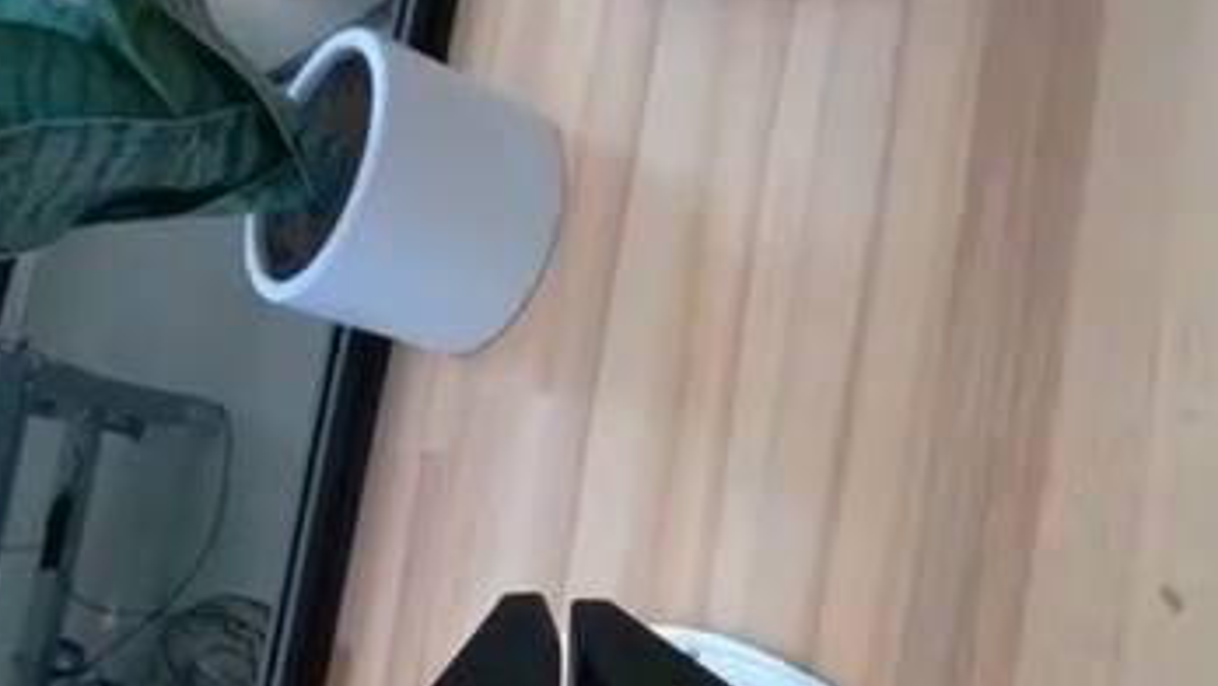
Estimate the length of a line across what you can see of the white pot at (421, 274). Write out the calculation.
Physical size ≈ 8.8 cm
Edges: (369, 329), (452, 73)
Apparent size = √((452 − 369)² + (329 − 73)²) = 269 px
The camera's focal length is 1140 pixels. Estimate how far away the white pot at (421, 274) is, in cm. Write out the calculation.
Distance from the camera = focal length × physical size / apparent size = 1140 × 8.8 / 269 = 37.3 cm
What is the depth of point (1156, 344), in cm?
21.6
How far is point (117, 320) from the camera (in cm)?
351.8
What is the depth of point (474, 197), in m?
0.364
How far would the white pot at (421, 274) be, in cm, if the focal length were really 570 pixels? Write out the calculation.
Distance from the camera = focal length × physical size / apparent size = 570 × 8.8 / 269 = 18.6 cm
